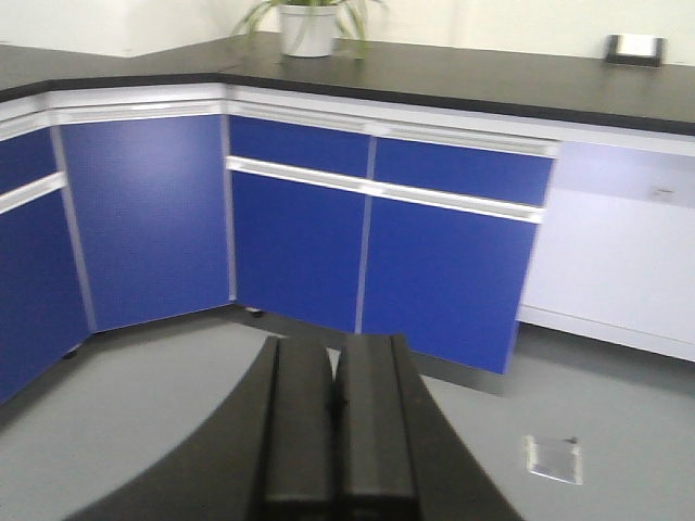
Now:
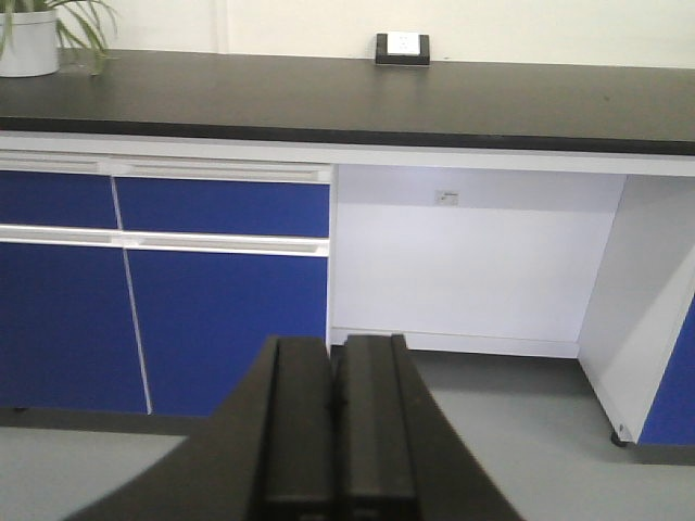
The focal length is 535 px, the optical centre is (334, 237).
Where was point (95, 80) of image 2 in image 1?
[359, 62]
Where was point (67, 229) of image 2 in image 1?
[330, 174]
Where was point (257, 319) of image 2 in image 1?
[465, 271]
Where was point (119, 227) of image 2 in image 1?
[370, 177]
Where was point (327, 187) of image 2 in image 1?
[551, 161]
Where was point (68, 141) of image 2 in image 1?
[348, 105]
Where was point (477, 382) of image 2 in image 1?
[663, 383]
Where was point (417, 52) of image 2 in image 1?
[650, 54]
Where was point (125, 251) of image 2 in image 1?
[368, 197]
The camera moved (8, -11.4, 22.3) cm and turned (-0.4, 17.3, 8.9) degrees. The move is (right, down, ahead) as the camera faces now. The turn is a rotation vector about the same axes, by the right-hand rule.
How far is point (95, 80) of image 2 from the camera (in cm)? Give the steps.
Match in image 1: (359, 62)
Lens distortion: small
With the camera's turn undone = (359, 62) rotated by (0.4, -17.3, -8.9) degrees = (165, 62)
Disparity in x = 165 - 95 = 70 px
Pixels from centre = 165 - 334 = -169 px
Depth = (focal length · move right - pixels from centre · move ahead) / disparity = (535 · 8 - (-169) · 22.3) / 70 = (4280 - (-3768.7)) / 70 = 8048.7 / 70 = 115.0 cm
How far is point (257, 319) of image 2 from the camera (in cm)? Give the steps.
Match in image 1: (465, 271)
Lens distortion: small
With the camera's turn undone = (465, 271) rotated by (0.4, -17.3, -8.9) degrees = (305, 259)
Disparity in y = 259 - 319 = -60 px
Pixels from centre = 259 - 237 = 22 px
Depth = (focal length · move down - pixels from centre · move ahead) / disparity = (535 · (-11.4) - 22 · 22.3) / (-60) = (-6099 - 490.6) / (-60) = -6589.6 / (-60) = 109.8 cm
